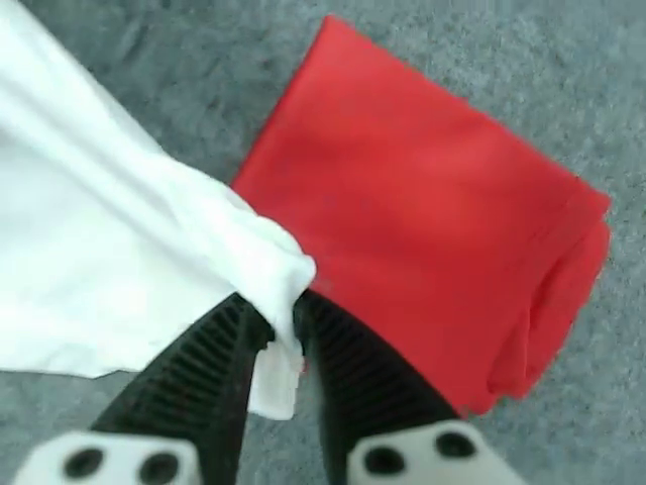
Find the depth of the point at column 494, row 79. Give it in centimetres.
22.2
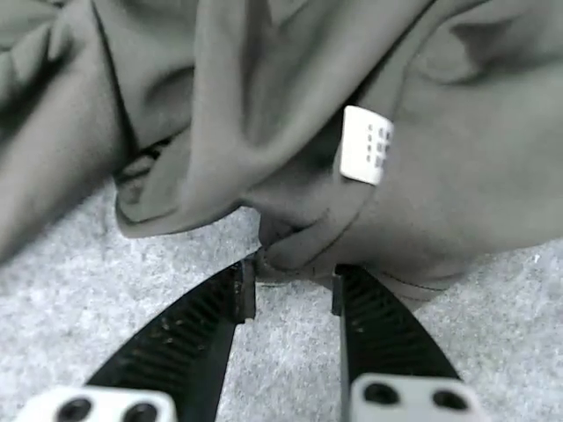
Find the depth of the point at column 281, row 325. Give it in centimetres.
15.5
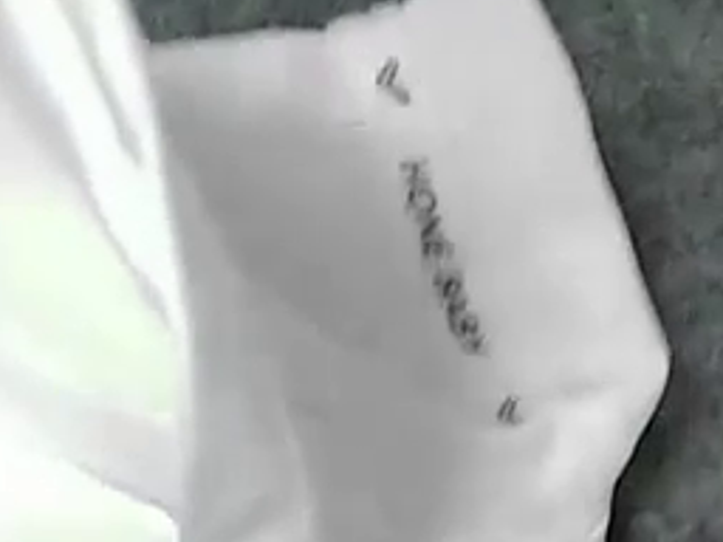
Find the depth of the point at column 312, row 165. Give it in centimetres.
17.3
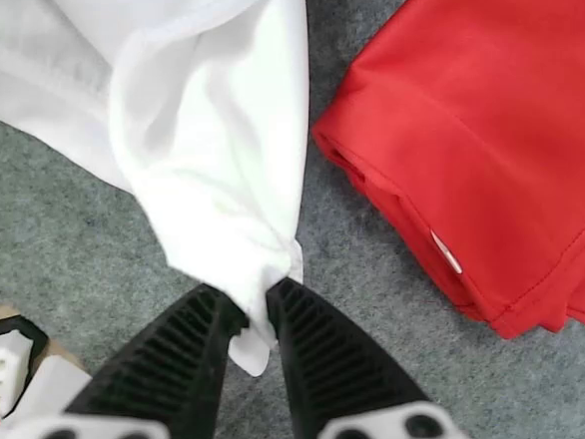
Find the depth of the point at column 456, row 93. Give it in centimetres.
19.1
